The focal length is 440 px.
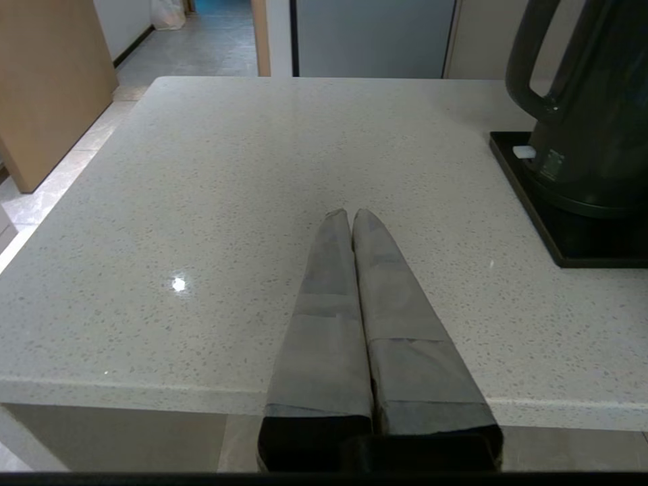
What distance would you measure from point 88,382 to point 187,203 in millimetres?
219

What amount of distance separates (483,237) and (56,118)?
196.3cm

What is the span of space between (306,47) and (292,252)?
4.807 ft

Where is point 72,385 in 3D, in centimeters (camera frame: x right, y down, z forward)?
(-19.4, 11.0, 32.8)

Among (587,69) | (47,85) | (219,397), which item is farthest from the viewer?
(47,85)

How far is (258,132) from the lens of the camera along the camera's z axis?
0.592 metres

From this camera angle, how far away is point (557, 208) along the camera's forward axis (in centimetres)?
46.4

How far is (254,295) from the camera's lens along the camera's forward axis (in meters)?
0.388

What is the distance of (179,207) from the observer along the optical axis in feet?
1.565

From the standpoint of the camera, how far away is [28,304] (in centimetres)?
37.9

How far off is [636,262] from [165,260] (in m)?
0.440

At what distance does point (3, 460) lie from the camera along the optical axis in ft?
3.157

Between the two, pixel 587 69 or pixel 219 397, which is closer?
pixel 219 397

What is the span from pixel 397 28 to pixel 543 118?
134.9 cm

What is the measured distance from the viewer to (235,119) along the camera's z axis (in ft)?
2.032

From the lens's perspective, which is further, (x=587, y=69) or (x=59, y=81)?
(x=59, y=81)

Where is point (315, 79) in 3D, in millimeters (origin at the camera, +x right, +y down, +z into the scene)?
(-15, -261, 706)

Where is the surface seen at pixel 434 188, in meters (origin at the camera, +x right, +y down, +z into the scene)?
(0.124, -0.061, 0.502)

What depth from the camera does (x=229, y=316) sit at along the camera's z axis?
1.220 ft

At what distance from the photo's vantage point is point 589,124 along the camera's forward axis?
0.412 meters

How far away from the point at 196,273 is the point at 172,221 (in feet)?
0.277

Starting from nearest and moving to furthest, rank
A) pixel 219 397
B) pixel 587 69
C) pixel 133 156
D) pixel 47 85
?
1. pixel 219 397
2. pixel 587 69
3. pixel 133 156
4. pixel 47 85

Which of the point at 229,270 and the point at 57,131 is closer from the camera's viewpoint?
the point at 229,270
